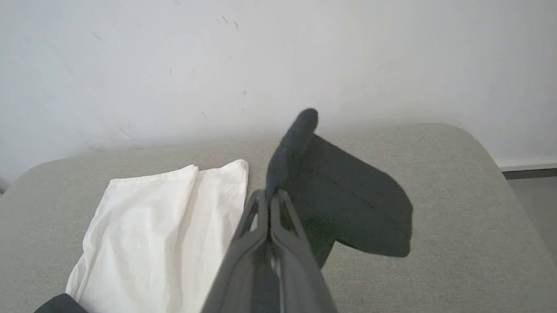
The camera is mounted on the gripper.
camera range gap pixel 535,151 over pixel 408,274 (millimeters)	374
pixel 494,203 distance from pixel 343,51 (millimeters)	370
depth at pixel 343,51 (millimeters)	540
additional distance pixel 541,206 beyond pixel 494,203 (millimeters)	297
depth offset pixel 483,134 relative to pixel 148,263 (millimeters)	286
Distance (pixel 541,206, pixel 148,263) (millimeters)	944
